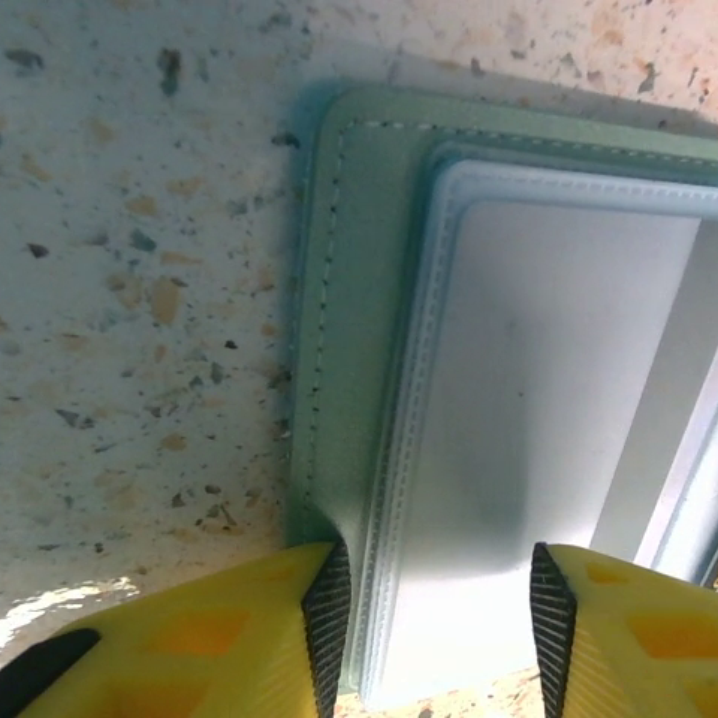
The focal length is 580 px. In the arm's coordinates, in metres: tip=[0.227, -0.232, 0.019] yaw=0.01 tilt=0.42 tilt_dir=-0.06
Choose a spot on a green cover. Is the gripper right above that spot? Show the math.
Green cover: at (350, 343)
Going straight down, the gripper lands at: (440, 572)
Error right in the picture: about -0.010 m
Error up in the picture: about 0.040 m
Picture right, in the arm's axes = (cos(yaw), sin(yaw)) = (cos(0.01), sin(0.01)) = (1.000, 0.010)
Picture up, in the arm's axes = (-sin(yaw), cos(yaw)) = (-0.010, 1.000)
Move = error right * picture right + error up * picture up = -0.010 * (1.000, 0.010) + 0.040 * (-0.010, 1.000) = (-0.010, 0.040) m
Goal = tip + move = (0.227, -0.232) + (-0.010, 0.040) = (0.217, -0.192) m
Distance to move = sqrt((-0.010)^2 + 0.040^2) = 0.041 m
Lined up (within 0.02 m)? 0.041 >= 0.02, so no
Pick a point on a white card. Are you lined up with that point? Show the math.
White card: at (552, 404)
Going straight down, the gripper lands at: (440, 572)
Error right in the picture: about 0.018 m
Error up in the picture: about 0.028 m
Picture right, in the arm's axes = (cos(yaw), sin(yaw)) = (cos(0.01), sin(0.01)) = (1.000, 0.010)
Picture up, in the arm's axes = (-sin(yaw), cos(yaw)) = (-0.010, 1.000)
Move = error right * picture right + error up * picture up = 0.018 * (1.000, 0.010) + 0.028 * (-0.010, 1.000) = (0.018, 0.028) m
Goal = tip + move = (0.227, -0.232) + (0.018, 0.028) = (0.245, -0.204) m
Distance to move = sqrt(0.018^2 + 0.028^2) = 0.033 m
Lined up (within 0.02 m)? 0.033 >= 0.02, so no
